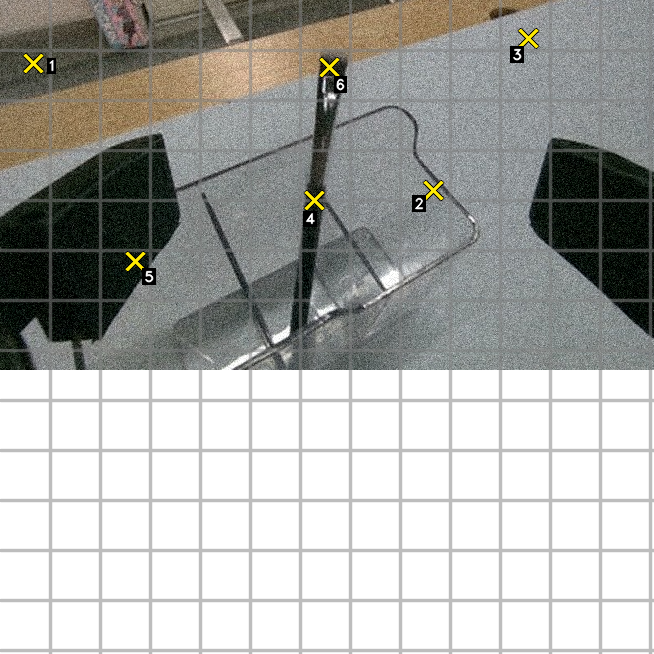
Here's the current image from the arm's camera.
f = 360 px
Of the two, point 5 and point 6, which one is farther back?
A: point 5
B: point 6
B

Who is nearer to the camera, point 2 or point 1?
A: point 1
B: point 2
B

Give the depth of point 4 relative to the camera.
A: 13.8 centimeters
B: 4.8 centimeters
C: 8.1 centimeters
A

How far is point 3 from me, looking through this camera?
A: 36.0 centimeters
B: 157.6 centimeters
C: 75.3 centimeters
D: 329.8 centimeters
A

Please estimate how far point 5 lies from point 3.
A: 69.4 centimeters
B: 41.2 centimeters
B

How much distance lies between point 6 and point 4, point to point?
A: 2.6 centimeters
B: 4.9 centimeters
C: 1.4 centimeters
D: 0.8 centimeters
B

